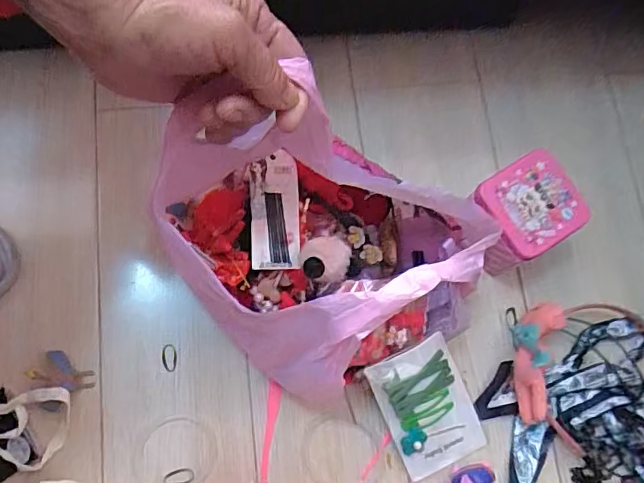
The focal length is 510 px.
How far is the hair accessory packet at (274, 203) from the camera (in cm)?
40.2
